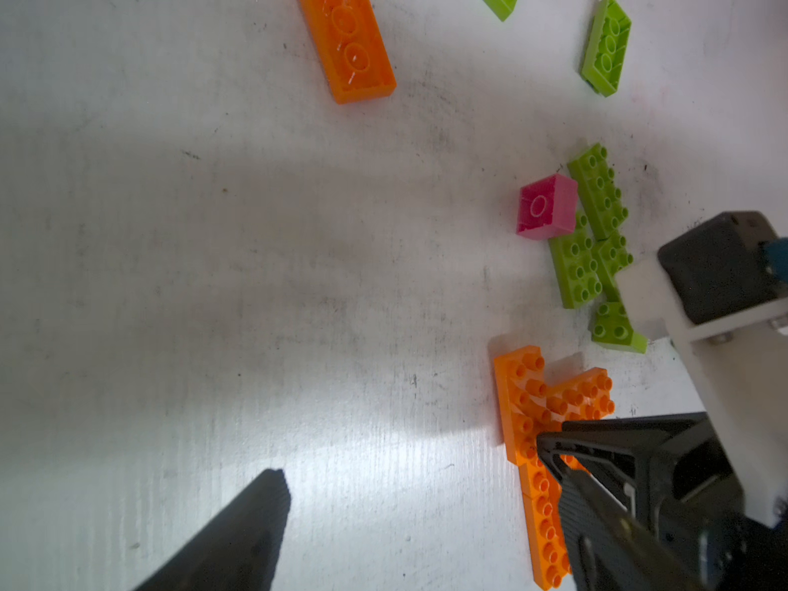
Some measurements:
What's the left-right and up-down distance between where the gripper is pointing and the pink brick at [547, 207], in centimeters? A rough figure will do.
right by 8, then up by 4
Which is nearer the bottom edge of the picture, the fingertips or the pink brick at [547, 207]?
the fingertips
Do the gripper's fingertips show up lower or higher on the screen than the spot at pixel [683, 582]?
higher
